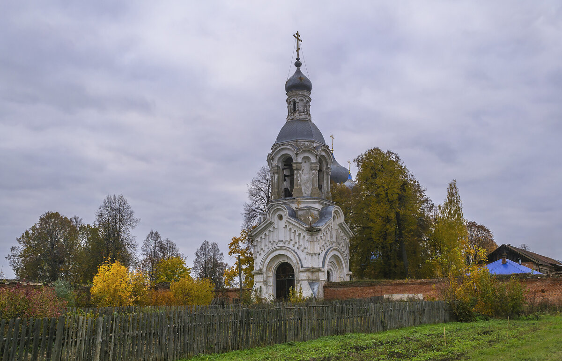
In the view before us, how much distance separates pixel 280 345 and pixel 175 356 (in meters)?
3.31

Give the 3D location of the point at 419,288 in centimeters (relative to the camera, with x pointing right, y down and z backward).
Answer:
(673, 525, -2100)

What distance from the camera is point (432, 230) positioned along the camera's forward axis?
3077cm

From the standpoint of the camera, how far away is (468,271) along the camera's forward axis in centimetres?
2041

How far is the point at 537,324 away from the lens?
49.4 feet

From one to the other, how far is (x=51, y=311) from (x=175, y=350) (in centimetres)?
304

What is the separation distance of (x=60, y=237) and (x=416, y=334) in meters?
33.6

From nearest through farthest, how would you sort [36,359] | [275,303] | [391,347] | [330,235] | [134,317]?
[36,359] < [134,317] < [391,347] < [275,303] < [330,235]

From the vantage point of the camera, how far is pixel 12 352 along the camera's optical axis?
747 centimetres

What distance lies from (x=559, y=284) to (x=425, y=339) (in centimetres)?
995

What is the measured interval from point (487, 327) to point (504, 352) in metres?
4.93

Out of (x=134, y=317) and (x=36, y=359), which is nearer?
(x=36, y=359)

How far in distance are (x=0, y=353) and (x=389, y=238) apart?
2388cm

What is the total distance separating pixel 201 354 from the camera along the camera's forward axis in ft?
34.1

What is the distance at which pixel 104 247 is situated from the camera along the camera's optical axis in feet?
115

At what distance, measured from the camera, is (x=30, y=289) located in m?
11.6

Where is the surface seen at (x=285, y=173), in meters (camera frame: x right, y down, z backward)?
(0.32, -0.43, -28.30)

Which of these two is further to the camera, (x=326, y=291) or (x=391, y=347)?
(x=326, y=291)

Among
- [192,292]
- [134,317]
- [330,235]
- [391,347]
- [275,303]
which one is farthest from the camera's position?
[330,235]

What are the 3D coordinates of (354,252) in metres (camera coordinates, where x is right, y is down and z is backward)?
(5.29, 5.17, -31.27)

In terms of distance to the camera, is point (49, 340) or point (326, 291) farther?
point (326, 291)

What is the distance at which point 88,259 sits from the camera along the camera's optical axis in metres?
34.7

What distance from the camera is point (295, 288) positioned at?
75.3 ft
